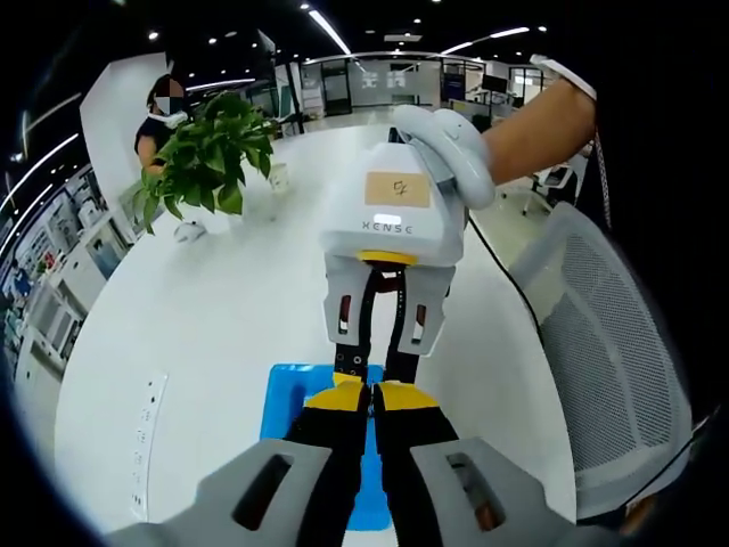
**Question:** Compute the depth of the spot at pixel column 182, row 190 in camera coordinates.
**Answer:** Looks like 14.1 in.

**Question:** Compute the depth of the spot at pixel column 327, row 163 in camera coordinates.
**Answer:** Looks like 32.6 in.

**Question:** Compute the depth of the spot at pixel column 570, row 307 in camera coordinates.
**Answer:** Looks like 10.9 in.

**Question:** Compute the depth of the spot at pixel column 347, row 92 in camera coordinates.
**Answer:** Looks like 185.9 in.

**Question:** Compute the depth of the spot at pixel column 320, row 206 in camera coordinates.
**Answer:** Looks like 22.6 in.

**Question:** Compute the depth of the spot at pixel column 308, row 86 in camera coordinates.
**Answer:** Looks like 179.6 in.

